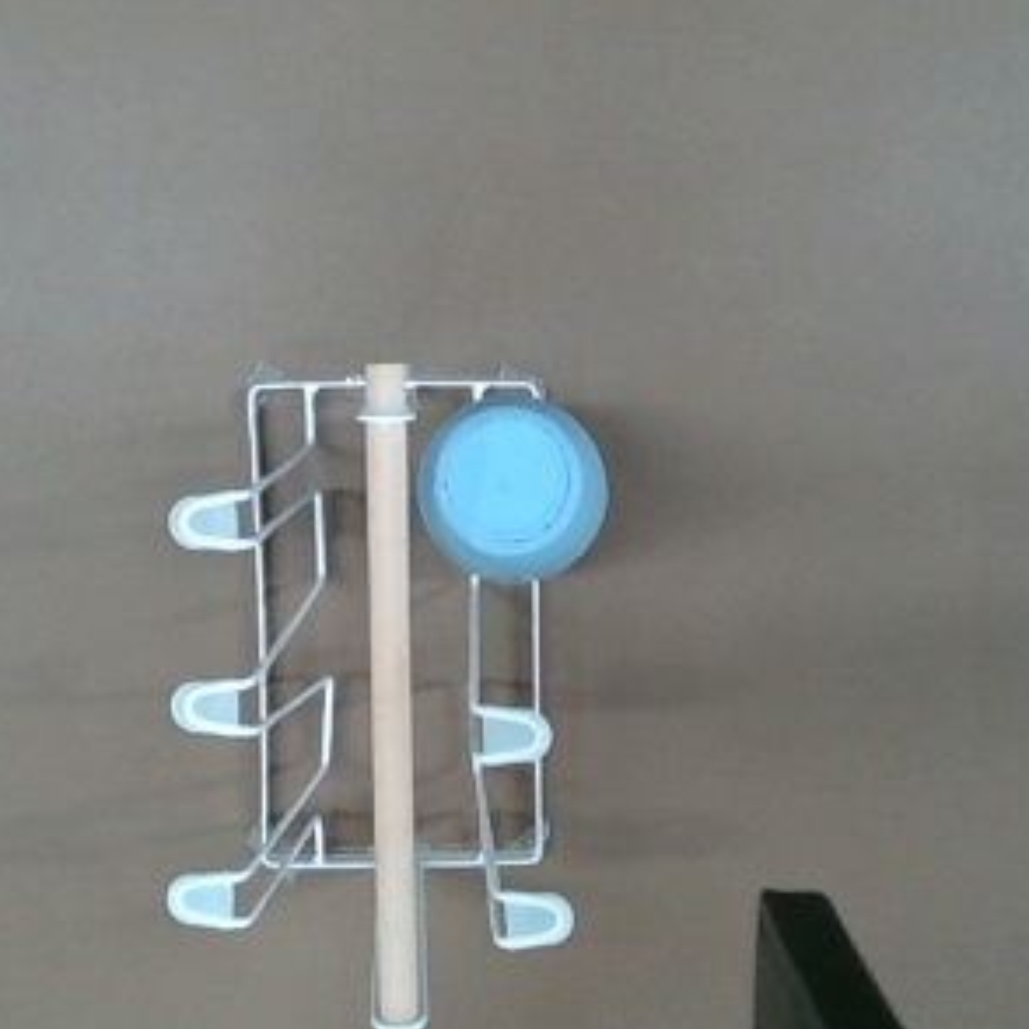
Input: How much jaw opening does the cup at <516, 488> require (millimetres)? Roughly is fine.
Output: 68 millimetres
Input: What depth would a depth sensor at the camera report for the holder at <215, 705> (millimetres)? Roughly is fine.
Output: 486 millimetres
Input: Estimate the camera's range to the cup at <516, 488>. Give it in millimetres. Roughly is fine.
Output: 472 millimetres
